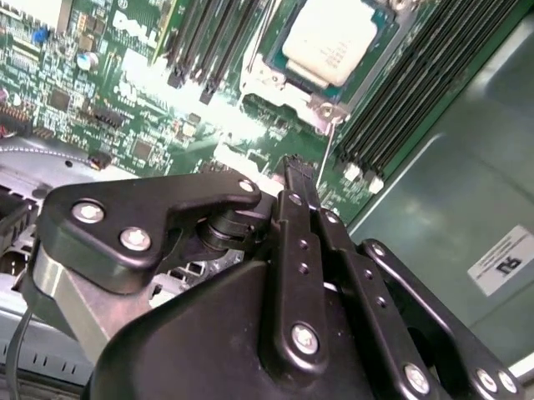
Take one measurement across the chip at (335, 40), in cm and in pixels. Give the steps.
Actual size ≈ 4.3 cm
Edges: (297, 18), (363, 57)
Size in pixels = √((363 − 297)² + (57 − 18)²) = 77 px
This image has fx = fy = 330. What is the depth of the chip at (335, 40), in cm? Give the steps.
Depth = focal length × actual size / size in pixels = 330 × 4.3 / 77 = 18.4 cm
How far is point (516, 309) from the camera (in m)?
0.125
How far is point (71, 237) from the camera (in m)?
0.065
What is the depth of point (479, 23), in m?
0.186
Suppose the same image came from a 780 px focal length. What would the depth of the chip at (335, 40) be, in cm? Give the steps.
Depth = focal length × actual size / size in pixels = 780 × 4.3 / 77 = 43.6 cm
